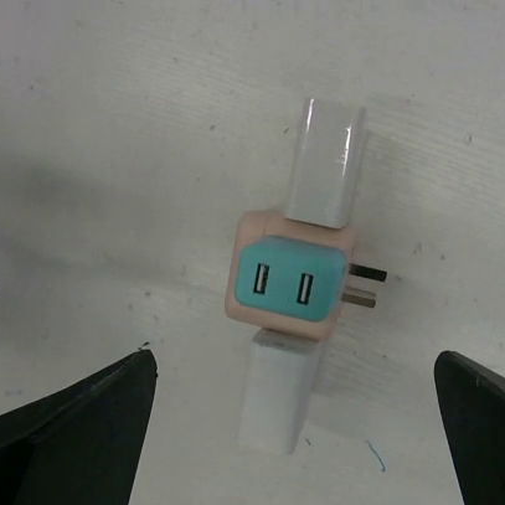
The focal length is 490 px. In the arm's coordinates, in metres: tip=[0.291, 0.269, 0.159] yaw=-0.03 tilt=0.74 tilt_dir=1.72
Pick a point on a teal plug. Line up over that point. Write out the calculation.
Teal plug: at (289, 284)
Spot straight below the gripper: (317, 327)
Gap right in the image ≈ -0.010 m
Gap up in the image ≈ 0.019 m
Image right, in the arm's axes = (cos(yaw), sin(yaw)) = (cos(-0.03), sin(-0.03)) = (1.000, -0.030)
Image up, in the arm's axes = (-sin(yaw), cos(yaw)) = (0.030, 1.000)
Move = gap right * image right + gap up * image up = -0.010 * (1.000, -0.030) + 0.019 * (0.030, 1.000) = (-0.009, 0.019) m
New position = tip + move = (0.291, 0.269) + (-0.009, 0.019) = (0.282, 0.288) m
Distance to move = sqrt((-0.009)^2 + 0.019^2) = 0.021 m
Lined up already (within 0.02 m)? 0.021 >= 0.02, so no
